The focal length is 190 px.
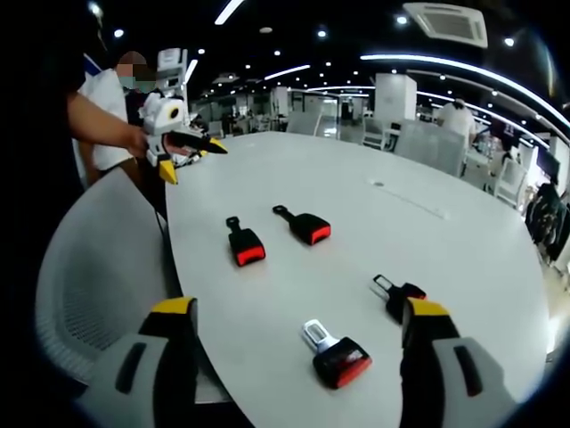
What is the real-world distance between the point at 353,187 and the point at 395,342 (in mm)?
459

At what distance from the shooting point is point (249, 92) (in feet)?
18.178

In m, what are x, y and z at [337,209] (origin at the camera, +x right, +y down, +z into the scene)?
(0.109, -0.021, 0.438)

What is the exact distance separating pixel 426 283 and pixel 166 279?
448 millimetres

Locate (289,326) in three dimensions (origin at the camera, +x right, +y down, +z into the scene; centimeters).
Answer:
(-0.2, 13.2, 20.5)

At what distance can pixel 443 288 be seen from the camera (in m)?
0.223

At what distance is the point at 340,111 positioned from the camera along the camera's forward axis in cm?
545.4

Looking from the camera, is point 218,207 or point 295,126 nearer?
point 218,207

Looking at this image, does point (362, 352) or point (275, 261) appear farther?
point (275, 261)

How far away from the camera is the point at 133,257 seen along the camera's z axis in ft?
0.688

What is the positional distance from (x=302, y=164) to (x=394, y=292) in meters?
0.638

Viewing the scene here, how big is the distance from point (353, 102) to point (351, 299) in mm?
6692

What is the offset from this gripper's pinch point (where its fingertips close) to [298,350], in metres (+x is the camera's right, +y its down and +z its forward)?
(0.004, 0.088, 0.051)

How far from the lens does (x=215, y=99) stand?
520.2 centimetres

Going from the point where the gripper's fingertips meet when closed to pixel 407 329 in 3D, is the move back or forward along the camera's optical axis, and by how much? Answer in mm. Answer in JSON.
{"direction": "back", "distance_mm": 50}

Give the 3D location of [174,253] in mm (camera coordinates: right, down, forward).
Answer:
(-228, 68, 310)

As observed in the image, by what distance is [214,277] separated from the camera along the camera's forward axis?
0.884ft

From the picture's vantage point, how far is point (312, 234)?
316 millimetres

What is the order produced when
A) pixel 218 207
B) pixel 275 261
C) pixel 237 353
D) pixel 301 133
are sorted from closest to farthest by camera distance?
1. pixel 237 353
2. pixel 275 261
3. pixel 218 207
4. pixel 301 133

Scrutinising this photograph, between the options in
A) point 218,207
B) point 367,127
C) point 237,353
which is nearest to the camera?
point 237,353

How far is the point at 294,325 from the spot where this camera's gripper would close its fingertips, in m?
0.107

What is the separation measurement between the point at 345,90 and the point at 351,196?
262.93 inches

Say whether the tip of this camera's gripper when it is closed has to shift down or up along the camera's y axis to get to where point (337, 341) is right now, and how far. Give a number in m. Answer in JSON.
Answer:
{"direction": "down", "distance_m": 0.078}

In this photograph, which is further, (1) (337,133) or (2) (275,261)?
(1) (337,133)

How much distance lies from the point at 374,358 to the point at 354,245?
0.673 ft

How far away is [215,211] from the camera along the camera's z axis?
0.441 m

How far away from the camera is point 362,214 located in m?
0.419
